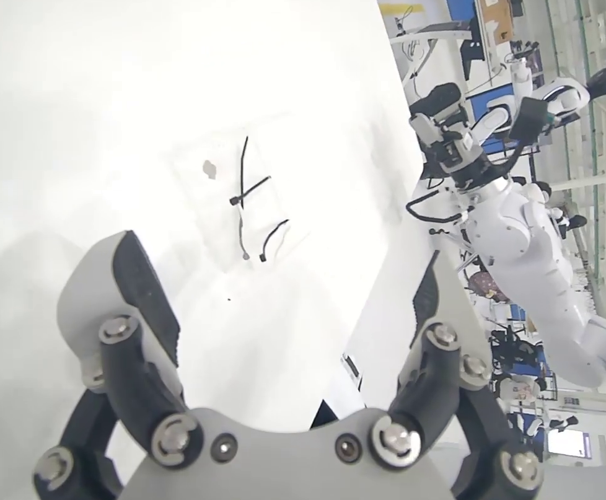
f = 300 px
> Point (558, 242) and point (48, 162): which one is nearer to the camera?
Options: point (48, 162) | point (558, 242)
point (48, 162)
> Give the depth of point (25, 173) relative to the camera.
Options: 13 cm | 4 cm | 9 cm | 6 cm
13 cm
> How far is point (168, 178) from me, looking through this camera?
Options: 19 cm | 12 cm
19 cm
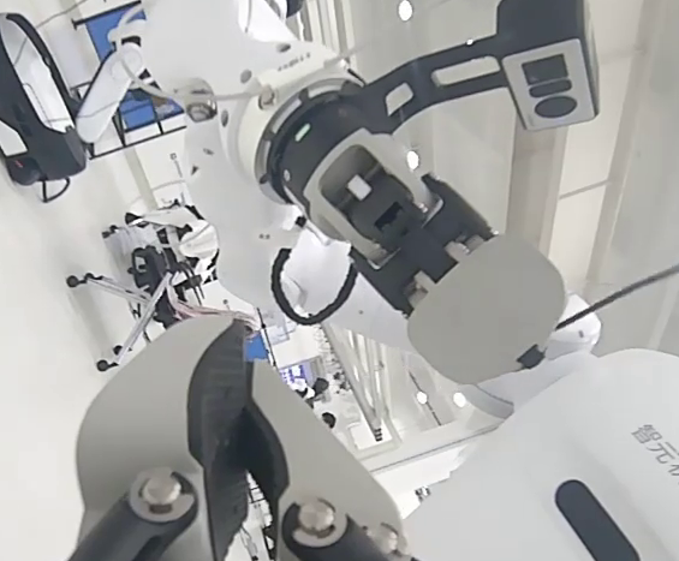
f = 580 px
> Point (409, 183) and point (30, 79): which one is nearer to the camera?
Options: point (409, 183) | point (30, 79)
point (409, 183)
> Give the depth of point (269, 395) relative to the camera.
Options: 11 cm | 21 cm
11 cm
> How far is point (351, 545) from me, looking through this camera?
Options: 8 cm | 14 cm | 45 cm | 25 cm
8 cm
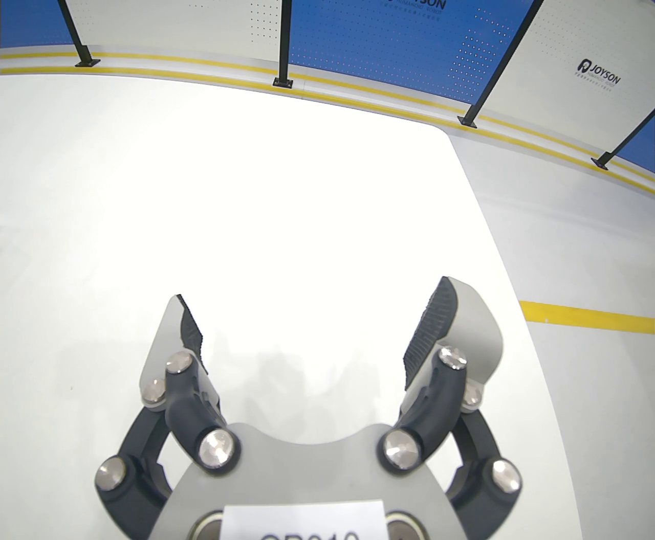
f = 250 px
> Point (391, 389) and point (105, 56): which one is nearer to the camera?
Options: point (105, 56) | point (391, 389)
point (391, 389)
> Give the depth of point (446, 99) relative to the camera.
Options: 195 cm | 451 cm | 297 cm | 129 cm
195 cm
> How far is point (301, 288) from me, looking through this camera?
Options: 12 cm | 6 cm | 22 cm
22 cm
